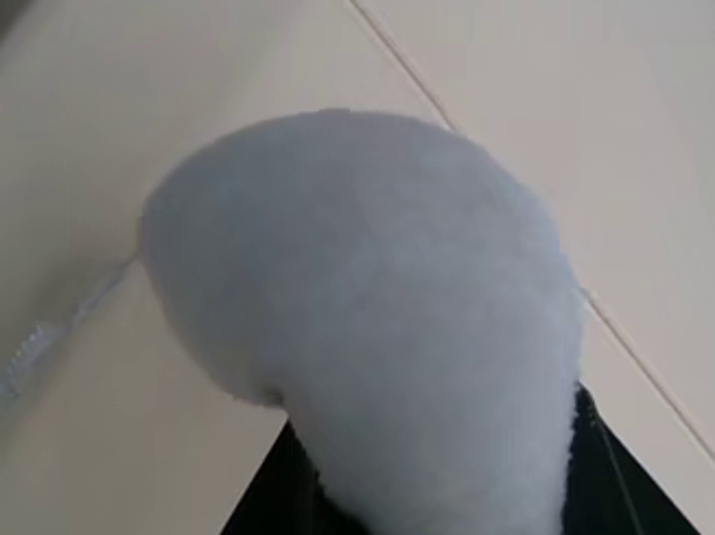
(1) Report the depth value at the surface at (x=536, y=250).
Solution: 6.6 centimeters
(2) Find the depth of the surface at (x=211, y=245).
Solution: 7.1 centimeters
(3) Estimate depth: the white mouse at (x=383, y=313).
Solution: 6.1 centimeters
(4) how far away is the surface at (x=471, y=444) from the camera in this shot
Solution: 6.0 centimeters
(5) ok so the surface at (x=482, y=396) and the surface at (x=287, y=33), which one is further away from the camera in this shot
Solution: The surface at (x=287, y=33)
